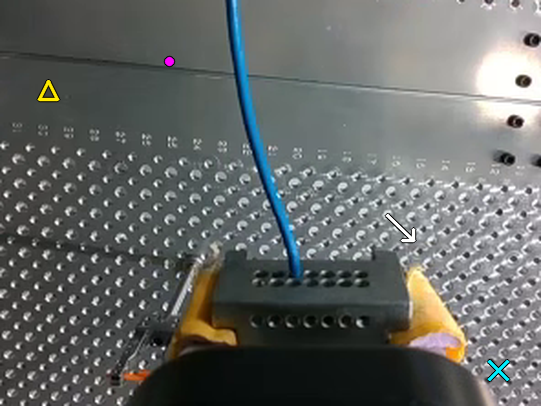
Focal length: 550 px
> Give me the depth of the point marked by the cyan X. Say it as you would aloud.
forty-nine centimetres
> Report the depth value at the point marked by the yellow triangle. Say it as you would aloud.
forty-three centimetres
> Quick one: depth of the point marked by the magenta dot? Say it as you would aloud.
forty-two centimetres
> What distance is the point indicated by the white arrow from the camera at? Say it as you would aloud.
forty-six centimetres
